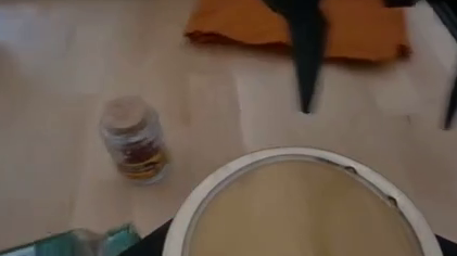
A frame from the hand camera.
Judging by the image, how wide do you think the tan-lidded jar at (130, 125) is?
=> 3.8 centimetres or so.
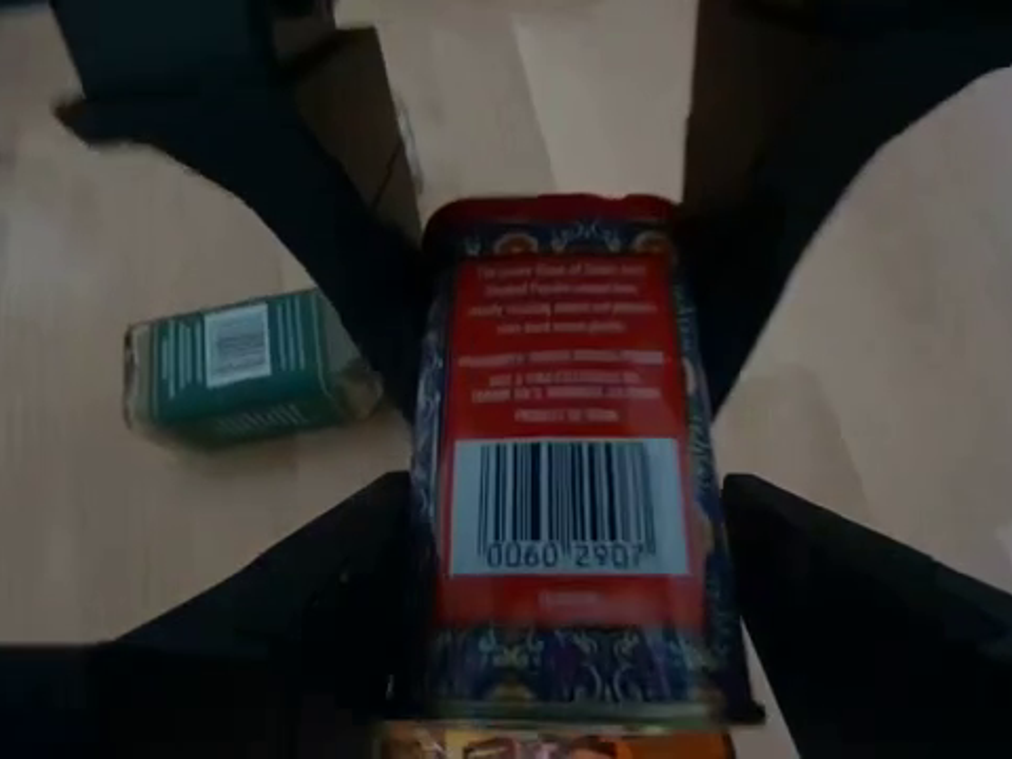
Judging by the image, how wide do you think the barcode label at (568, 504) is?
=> 1.7 centimetres or so.
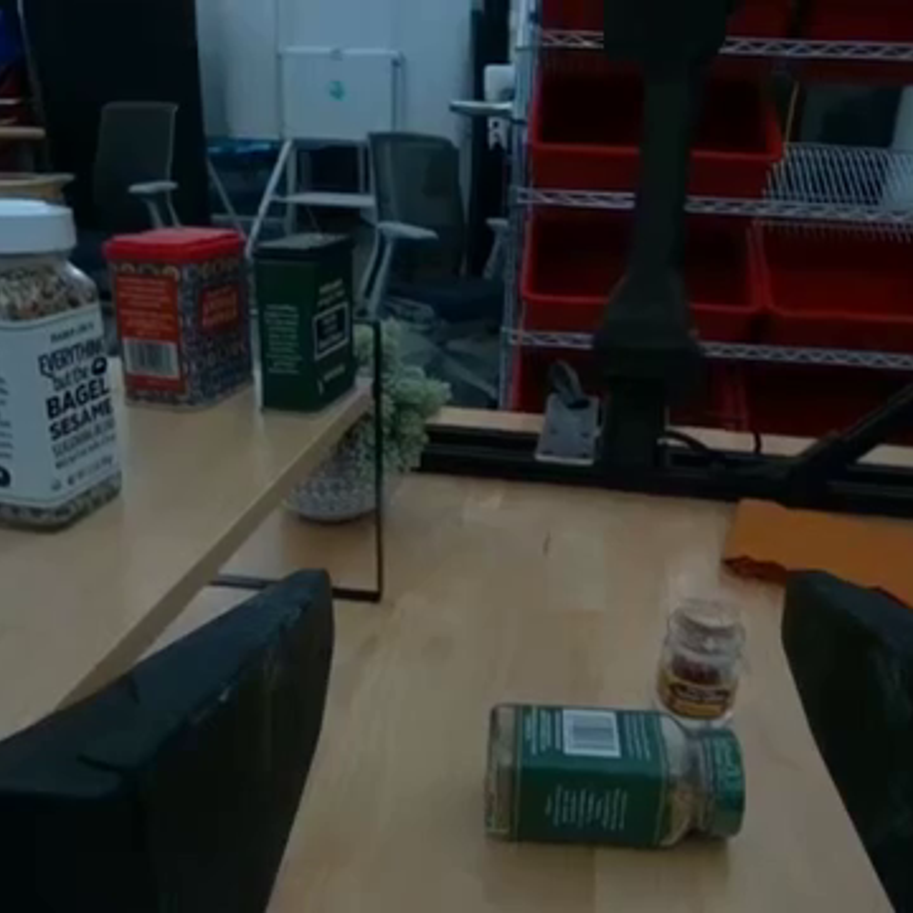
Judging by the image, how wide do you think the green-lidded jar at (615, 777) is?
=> 5.3 centimetres or so.
